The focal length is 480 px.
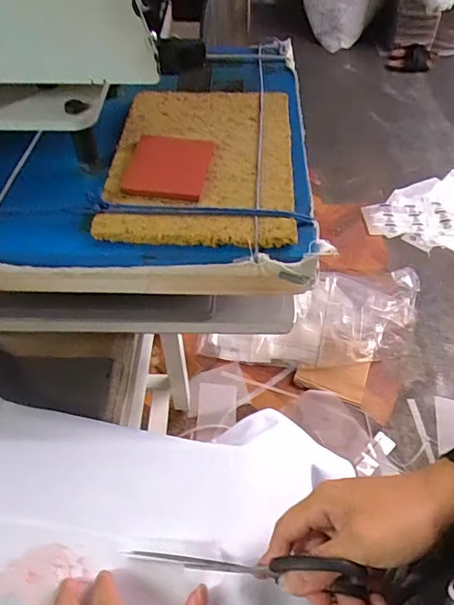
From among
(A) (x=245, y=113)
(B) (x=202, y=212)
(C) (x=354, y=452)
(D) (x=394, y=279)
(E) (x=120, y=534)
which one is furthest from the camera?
(D) (x=394, y=279)

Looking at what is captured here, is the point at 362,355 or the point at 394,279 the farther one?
the point at 394,279

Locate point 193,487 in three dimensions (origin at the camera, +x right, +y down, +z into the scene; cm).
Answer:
(-2.8, 15.8, 41.4)

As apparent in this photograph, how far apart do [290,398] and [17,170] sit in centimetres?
115.7

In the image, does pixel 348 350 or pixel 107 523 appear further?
pixel 348 350

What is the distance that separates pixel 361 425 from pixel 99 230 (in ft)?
3.896

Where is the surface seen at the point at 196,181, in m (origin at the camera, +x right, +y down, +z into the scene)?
(-0.030, -0.117, 0.465)

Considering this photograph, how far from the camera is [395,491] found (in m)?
0.335

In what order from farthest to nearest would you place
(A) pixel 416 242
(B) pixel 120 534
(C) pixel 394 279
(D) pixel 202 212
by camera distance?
(A) pixel 416 242, (C) pixel 394 279, (D) pixel 202 212, (B) pixel 120 534

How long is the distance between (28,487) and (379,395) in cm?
128.9

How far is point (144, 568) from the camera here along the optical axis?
37.7cm

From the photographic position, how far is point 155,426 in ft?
4.079

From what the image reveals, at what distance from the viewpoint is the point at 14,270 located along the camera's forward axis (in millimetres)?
440

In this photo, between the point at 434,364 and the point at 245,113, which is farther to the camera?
the point at 434,364

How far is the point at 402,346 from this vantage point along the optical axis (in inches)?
63.05

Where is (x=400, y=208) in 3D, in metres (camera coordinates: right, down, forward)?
(0.753, -0.407, 2.102)

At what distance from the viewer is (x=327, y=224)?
2020 millimetres

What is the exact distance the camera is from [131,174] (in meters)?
0.475

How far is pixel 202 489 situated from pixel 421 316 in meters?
1.490

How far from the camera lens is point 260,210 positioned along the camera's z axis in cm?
44.2

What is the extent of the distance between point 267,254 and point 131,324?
0.215 meters

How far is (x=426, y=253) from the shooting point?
6.330ft

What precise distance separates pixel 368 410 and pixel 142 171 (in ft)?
4.080
